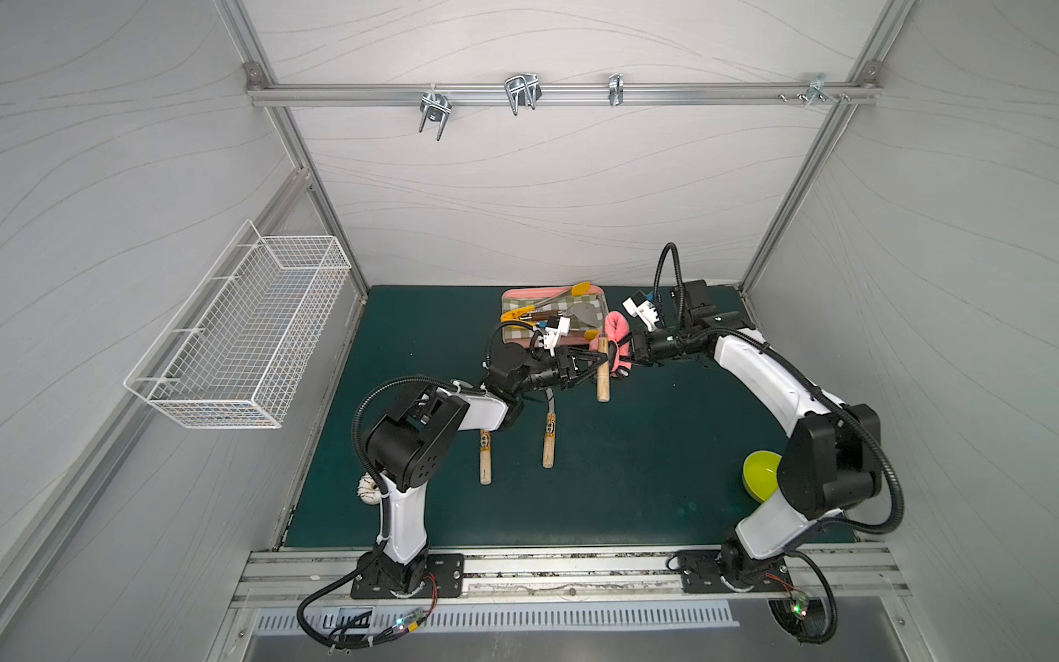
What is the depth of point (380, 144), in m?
0.923
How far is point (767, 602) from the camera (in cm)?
72.7
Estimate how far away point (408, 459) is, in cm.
49.9
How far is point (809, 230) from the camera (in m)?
0.997
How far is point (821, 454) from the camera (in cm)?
45.8
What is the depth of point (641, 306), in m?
0.801
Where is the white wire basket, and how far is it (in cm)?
(237, 345), 69.9 cm
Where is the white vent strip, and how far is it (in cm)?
(725, 614), 71.7 cm
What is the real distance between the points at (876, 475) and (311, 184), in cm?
117.3
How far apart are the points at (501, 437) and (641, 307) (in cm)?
42.8
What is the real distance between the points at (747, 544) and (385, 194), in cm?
105.5
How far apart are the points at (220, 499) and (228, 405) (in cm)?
26.8
